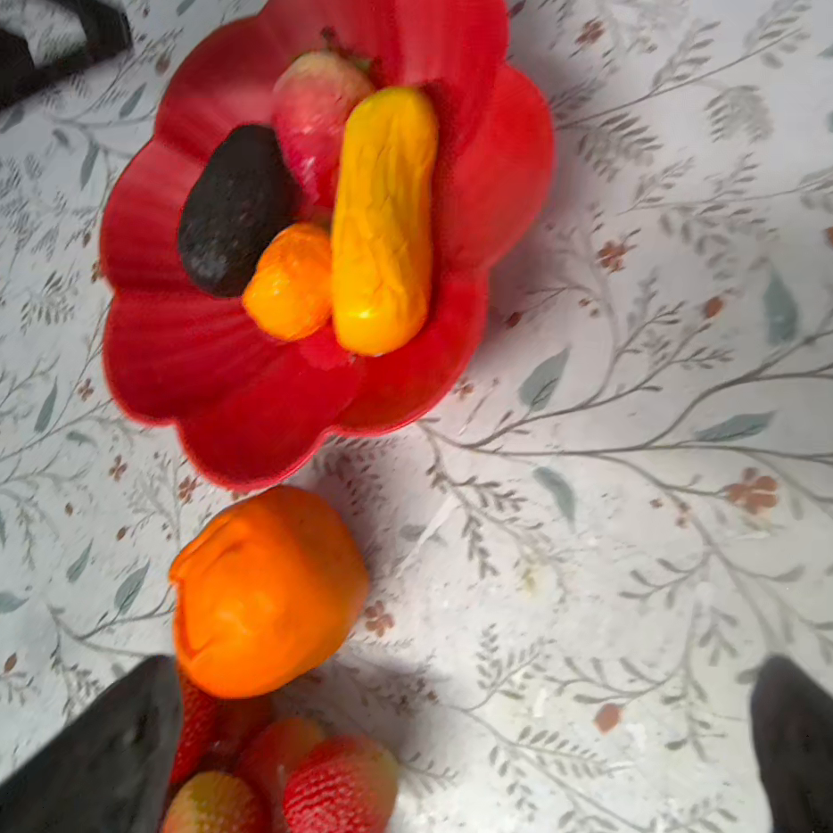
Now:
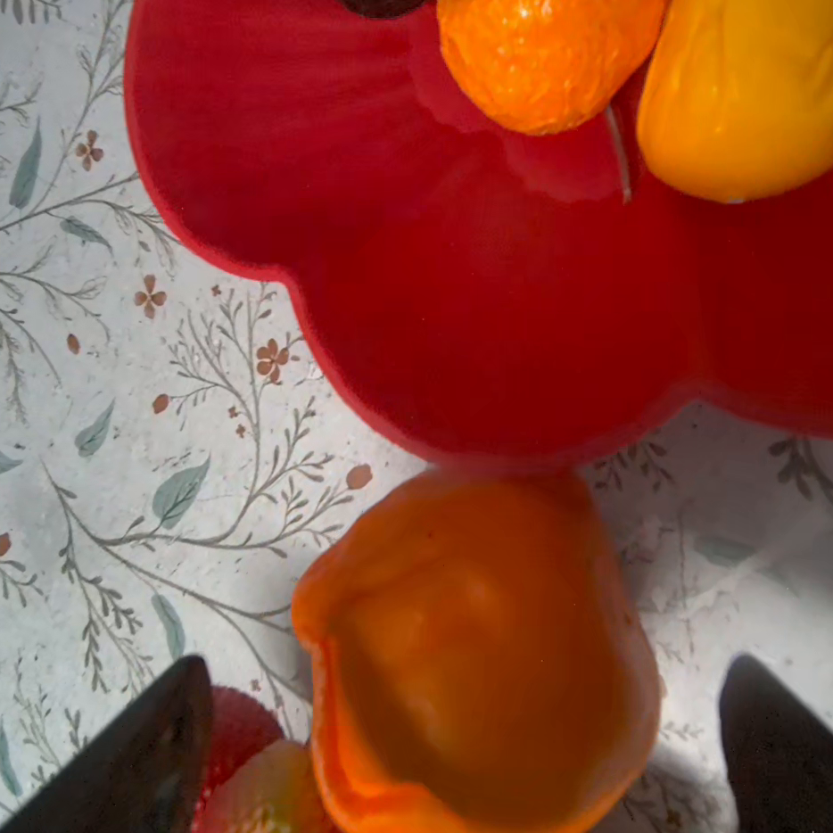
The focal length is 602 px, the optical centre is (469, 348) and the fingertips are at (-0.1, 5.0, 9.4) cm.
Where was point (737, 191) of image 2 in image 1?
[379, 350]
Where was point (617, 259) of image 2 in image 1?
[340, 390]
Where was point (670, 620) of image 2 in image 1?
[392, 579]
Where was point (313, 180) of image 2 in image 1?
[198, 379]
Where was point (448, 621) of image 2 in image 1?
[239, 568]
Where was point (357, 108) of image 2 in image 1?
[226, 341]
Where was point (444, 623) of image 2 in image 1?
[237, 570]
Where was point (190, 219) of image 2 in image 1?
[131, 406]
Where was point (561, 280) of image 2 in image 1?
[313, 404]
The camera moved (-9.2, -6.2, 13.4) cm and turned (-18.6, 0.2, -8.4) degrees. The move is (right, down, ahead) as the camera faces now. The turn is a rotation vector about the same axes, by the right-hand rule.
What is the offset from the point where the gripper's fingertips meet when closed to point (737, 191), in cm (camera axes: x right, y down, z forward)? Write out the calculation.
Same point in image 1: (379, 350)
Lens distortion: small
Corrected for the turn = (379, 350) rotated by (18.6, -0.2, 8.4) degrees = (387, 134)
Parallax in x = 387 − 737 = -350 px
Pixels from centre = 387 − 469 = -82 px
Depth = (focal length × move right − pixels from centre × move ahead) ÷ parallax = (602 × (-9.2) − (-82) × 13.4) ÷ (-350) = (-5538.4 − (-1098.8)) ÷ (-350) = -4439.6 ÷ (-350) = 12.7 cm
Right of the camera ≈ 5.7 cm
Down from the camera ≈ -3.1 cm
Offset = (right, down, depth) − fingertips = (5.7, -3.1, 12.7) − (-0.1, 5.0, 9.4) = (5.8, -8.1, 3.3) cm
Between the fingers? no
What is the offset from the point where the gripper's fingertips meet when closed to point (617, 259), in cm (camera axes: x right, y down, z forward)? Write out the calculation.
Same point in image 1: (340, 390)
Lens distortion: small
Corrected for the turn = (340, 390) rotated by (18.6, -0.2, 8.4) degrees = (343, 171)
Parallax in x = 343 − 617 = -274 px
Pixels from centre = 343 − 469 = -126 px
Depth = (focal length × move right − pixels from centre × move ahead) ÷ parallax = (602 × (-9.2) − (-126) × 13.4) ÷ (-274) = (-5538.4 − (-1688.4)) ÷ (-274) = -3850 ÷ (-274) = 14.1 cm
Right of the camera ≈ 3.5 cm
Down from the camera ≈ -1.9 cm
Offset = (right, down, depth) − fingertips = (3.5, -1.9, 14.1) − (-0.1, 5.0, 9.4) = (3.6, -6.9, 4.7) cm
Between the fingers? no
